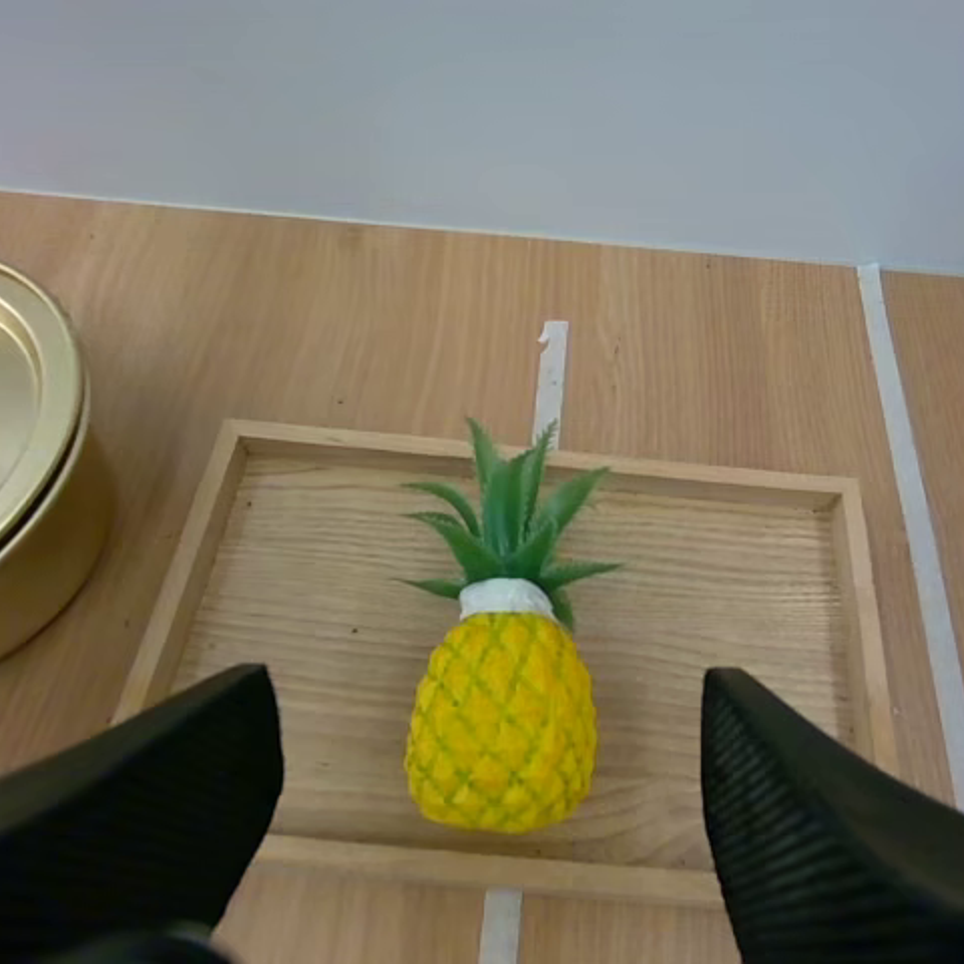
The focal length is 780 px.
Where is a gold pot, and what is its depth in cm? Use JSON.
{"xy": [17, 462], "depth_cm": 24.1}
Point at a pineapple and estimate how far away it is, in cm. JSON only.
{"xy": [503, 738], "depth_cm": 21.5}
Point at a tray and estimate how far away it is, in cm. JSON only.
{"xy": [748, 563], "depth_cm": 31.1}
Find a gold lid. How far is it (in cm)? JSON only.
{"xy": [3, 350], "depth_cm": 26.9}
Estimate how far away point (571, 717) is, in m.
0.23
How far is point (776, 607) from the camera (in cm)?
30.2
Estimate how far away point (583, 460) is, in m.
0.31
